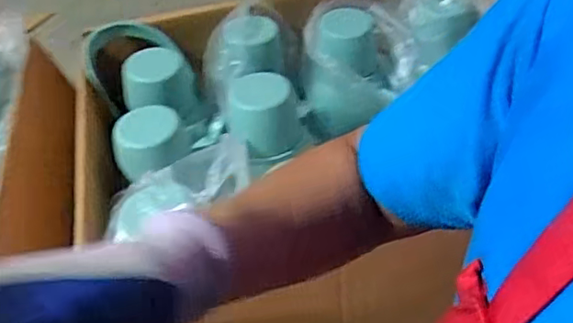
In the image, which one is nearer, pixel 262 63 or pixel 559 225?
pixel 559 225

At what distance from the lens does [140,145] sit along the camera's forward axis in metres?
0.740

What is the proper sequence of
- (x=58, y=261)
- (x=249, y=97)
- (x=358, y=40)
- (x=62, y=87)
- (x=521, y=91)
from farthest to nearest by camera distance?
1. (x=62, y=87)
2. (x=358, y=40)
3. (x=249, y=97)
4. (x=521, y=91)
5. (x=58, y=261)

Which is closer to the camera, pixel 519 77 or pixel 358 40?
pixel 519 77

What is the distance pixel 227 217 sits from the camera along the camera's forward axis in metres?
0.294

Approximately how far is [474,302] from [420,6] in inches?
28.77

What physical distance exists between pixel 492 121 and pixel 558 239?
62mm

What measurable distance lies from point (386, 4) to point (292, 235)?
0.761m

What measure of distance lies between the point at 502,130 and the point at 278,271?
14.7 centimetres

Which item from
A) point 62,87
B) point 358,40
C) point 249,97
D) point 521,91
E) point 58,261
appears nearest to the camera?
point 58,261

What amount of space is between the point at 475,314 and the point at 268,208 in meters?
0.122

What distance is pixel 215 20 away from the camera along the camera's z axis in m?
0.972

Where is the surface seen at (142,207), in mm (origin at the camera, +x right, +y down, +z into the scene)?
(-164, 53, 657)

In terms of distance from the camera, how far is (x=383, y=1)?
3.287 feet

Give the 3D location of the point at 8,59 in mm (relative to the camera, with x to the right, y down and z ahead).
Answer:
(-416, -153, 863)

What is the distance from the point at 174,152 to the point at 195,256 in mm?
510

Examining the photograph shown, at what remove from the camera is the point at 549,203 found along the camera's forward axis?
248mm

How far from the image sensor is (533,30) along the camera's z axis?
0.249m

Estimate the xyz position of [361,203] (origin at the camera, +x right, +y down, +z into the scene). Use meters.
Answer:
(0.047, 0.026, 0.361)

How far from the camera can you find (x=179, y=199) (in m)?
0.669

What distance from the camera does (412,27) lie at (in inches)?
37.62

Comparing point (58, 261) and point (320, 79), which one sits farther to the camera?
point (320, 79)

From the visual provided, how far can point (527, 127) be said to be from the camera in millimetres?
252
